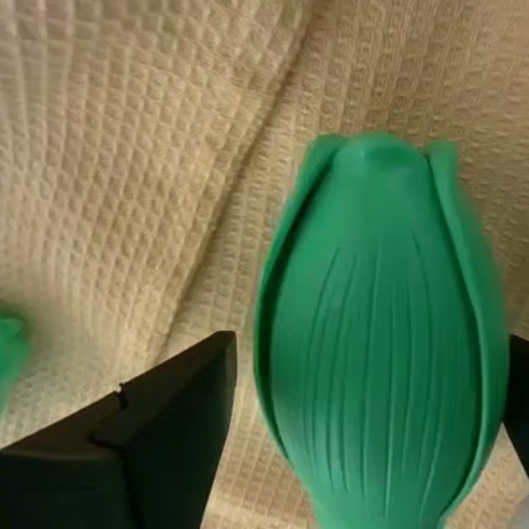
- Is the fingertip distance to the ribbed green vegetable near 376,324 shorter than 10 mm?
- No
